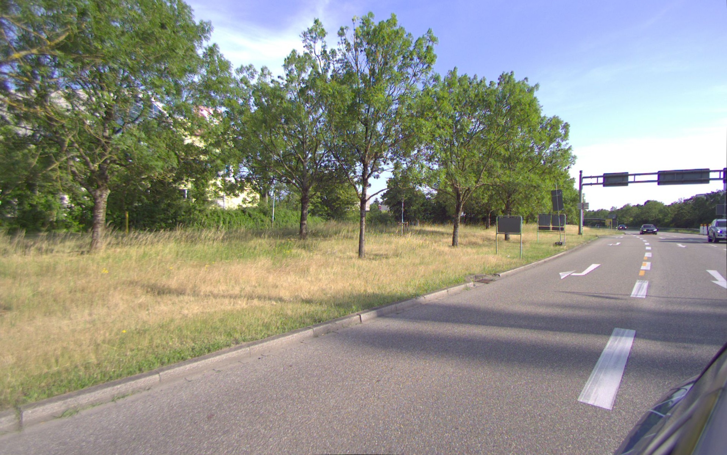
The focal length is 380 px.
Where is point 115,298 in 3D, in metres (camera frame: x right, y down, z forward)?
(-4.57, 1.35, 7.07)

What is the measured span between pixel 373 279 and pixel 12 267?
8.50 meters

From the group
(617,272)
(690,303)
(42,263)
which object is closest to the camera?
(690,303)

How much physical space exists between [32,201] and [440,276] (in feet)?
82.1

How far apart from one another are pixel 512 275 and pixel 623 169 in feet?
135

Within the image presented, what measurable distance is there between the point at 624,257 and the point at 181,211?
27.6 m

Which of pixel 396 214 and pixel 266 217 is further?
pixel 396 214

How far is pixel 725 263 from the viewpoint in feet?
42.9

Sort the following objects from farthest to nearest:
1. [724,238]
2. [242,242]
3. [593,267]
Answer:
[724,238] → [242,242] → [593,267]

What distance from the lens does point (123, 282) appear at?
8.30 meters

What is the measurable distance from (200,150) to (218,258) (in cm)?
471

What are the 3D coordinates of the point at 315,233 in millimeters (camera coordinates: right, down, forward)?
(-2808, 650, 24473)

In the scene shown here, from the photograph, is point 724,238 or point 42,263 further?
point 724,238

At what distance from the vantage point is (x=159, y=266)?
10.0 metres

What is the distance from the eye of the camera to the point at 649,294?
301 inches

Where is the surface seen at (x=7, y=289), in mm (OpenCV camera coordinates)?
(-7027, 1283, 7525)

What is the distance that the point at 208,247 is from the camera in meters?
13.4

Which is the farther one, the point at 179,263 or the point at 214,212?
the point at 214,212

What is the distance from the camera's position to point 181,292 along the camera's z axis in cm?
773

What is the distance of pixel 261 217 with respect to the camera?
33353mm

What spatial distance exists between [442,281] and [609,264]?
26.7ft

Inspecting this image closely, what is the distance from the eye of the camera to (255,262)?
37.3 ft

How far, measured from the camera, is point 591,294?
7.74m
